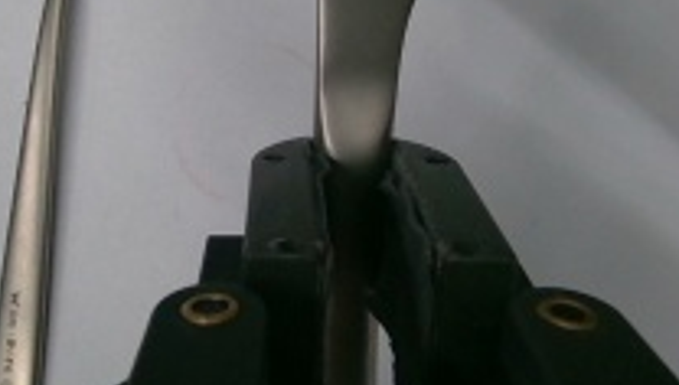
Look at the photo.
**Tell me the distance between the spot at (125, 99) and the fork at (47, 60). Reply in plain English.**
Roughly 0.024 m in a straight line.

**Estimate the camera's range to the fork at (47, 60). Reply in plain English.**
0.175 m from the camera.

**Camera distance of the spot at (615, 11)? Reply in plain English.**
Maybe 0.162 m.

